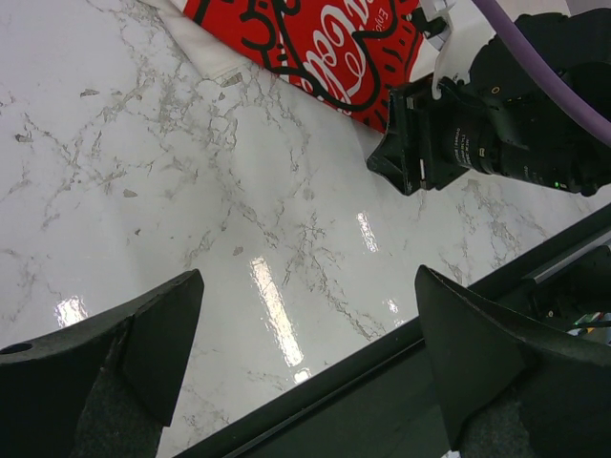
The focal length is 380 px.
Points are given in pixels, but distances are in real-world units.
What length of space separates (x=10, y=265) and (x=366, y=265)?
12.17 inches

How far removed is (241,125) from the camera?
0.362m

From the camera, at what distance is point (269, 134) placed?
0.374m

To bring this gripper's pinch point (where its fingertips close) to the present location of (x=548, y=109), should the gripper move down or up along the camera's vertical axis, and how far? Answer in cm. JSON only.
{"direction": "up", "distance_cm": 8.5}

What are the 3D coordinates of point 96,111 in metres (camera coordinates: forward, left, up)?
(0.312, 0.180, 0.101)

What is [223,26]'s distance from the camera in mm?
350

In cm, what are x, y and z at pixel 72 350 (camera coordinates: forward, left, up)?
(7.2, 4.6, -2.3)

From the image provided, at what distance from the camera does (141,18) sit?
0.337 m

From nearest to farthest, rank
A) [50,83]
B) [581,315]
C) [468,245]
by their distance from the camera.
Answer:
[50,83] → [468,245] → [581,315]

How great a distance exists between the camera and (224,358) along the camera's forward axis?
0.328m

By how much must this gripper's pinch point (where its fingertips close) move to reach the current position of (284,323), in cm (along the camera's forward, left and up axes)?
(20.5, 2.3, -7.0)

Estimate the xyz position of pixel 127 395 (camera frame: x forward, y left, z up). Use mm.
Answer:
(89, 44, -40)

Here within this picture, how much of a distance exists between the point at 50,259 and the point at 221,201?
142 millimetres

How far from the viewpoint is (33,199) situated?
0.285 meters

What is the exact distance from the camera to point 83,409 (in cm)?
7.2

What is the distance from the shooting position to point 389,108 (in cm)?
31.9

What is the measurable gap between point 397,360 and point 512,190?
0.290 metres

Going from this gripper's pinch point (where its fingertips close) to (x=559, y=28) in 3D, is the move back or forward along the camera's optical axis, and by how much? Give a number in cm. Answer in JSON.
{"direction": "forward", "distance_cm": 4.2}

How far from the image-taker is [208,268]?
0.332 m

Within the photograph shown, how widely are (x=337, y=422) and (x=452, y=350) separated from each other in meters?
0.293

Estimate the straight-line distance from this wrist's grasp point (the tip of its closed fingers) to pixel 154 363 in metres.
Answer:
0.065

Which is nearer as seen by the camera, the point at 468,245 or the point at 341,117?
the point at 341,117

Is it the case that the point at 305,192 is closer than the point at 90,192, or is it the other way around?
the point at 90,192

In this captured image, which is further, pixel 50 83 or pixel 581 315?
pixel 581 315

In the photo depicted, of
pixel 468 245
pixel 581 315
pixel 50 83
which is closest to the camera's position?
pixel 50 83

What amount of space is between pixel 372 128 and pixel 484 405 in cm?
36.1

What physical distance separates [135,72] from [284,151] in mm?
152
